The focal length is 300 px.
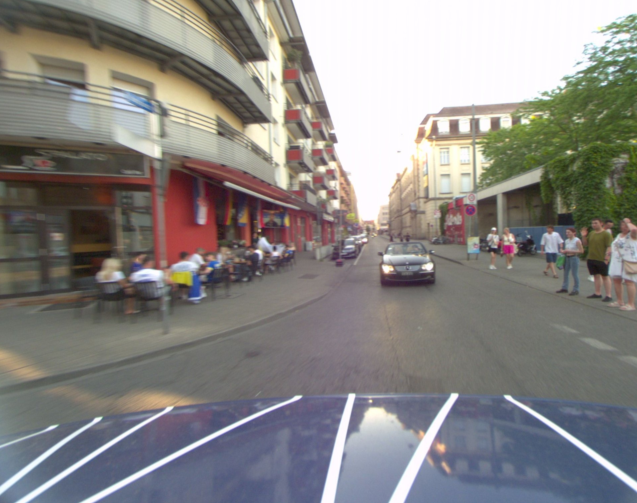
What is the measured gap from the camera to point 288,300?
8.50 m

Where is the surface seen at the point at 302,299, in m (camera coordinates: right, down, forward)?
(-0.38, 1.32, 8.59)

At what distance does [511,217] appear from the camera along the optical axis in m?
21.2

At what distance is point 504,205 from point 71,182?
76.8ft

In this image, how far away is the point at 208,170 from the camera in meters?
10.1

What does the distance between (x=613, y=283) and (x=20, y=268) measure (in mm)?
14565

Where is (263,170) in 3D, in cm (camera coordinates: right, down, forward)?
(-218, -334, 1269)

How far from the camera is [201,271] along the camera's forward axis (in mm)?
9733

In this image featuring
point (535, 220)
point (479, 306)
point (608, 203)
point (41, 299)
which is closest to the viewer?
point (479, 306)

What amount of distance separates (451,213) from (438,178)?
54.5 feet

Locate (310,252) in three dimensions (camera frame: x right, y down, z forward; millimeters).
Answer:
(-515, 45, 25444)

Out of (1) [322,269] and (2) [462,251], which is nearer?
(1) [322,269]

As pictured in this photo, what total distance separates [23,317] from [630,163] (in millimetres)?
20766

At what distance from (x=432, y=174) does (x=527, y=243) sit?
3675 cm

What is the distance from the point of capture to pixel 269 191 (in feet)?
49.0

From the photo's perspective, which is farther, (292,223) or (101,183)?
(292,223)

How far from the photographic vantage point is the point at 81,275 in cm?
1112

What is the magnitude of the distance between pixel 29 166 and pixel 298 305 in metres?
6.81

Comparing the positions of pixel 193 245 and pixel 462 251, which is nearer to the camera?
pixel 193 245

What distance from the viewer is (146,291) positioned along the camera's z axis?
607 centimetres

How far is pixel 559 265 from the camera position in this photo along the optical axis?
7040 mm

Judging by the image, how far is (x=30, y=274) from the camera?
8.99 m

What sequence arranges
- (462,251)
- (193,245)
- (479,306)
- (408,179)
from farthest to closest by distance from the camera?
1. (408,179)
2. (462,251)
3. (193,245)
4. (479,306)
